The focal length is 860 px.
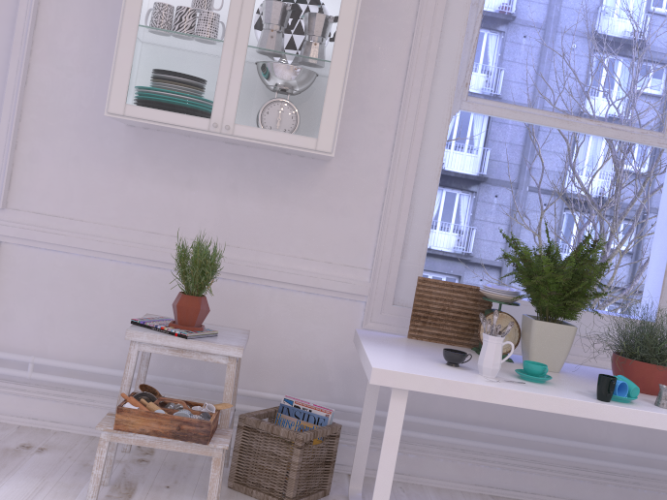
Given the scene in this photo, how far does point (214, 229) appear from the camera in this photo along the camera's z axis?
3.48 meters

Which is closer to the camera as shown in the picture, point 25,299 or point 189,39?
point 189,39

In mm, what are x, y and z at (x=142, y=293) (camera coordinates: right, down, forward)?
(-764, 173, 3483)

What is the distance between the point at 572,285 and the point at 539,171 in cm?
406

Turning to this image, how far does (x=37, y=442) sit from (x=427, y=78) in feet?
6.76

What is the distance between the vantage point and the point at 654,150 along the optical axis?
692 centimetres

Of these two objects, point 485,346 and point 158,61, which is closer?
point 485,346

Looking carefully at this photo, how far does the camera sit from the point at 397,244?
3.51m

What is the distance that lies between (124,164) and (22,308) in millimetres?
703

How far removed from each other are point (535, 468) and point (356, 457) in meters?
0.85

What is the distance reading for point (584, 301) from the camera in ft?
9.56

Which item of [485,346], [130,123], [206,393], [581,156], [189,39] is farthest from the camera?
[581,156]

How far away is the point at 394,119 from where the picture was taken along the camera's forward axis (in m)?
3.48

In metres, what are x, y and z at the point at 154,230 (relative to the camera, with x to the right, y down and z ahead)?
(-0.72, -0.08, 3.47)

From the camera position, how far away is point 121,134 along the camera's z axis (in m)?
3.44

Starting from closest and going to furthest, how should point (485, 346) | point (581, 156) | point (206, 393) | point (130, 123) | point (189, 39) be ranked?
1. point (485, 346)
2. point (189, 39)
3. point (130, 123)
4. point (206, 393)
5. point (581, 156)

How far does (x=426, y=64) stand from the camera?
3.47m

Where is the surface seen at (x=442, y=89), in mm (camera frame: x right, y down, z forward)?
(449, -661, 3517)

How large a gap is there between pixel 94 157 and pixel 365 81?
1.12 m

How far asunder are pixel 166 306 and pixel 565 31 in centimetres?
204

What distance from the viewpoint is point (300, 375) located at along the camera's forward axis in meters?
3.53

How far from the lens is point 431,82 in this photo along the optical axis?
351cm

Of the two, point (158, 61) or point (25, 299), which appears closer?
point (158, 61)
